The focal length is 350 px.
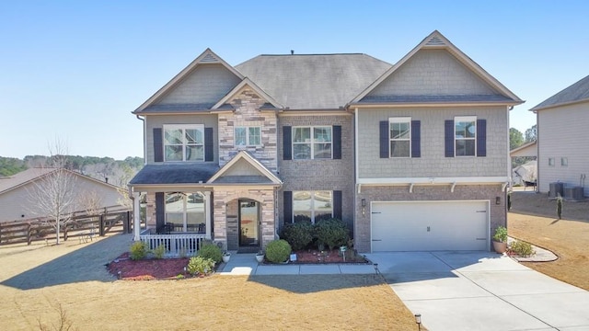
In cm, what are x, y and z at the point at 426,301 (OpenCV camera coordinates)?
(371, 381, 986)

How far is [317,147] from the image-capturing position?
1648 centimetres

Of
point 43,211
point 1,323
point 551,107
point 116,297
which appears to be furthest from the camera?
point 551,107

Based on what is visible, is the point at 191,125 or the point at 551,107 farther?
the point at 551,107

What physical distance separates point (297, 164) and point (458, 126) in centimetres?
724

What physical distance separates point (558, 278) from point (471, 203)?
14.6ft

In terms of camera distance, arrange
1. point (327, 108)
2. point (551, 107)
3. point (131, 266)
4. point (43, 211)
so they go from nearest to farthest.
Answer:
point (131, 266), point (327, 108), point (43, 211), point (551, 107)

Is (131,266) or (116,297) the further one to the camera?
(131,266)

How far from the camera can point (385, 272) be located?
41.2 ft

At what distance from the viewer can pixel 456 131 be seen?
49.6 ft

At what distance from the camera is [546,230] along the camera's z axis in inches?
746

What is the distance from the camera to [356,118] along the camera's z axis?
14992 millimetres

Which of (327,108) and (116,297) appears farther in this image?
(327,108)

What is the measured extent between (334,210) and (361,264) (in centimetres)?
348

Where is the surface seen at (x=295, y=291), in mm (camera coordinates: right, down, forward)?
(42, 3842, 10742)

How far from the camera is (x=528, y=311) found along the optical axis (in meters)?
9.10

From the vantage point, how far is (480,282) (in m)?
11.4

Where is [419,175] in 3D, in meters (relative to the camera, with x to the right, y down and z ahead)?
(5.32, 0.41, 14.99)

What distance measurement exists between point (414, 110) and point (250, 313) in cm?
1064

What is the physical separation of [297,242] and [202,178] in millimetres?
4974

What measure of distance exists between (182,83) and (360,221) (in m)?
10.5

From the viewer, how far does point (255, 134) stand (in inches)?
631

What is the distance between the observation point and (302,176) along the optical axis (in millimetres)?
16438
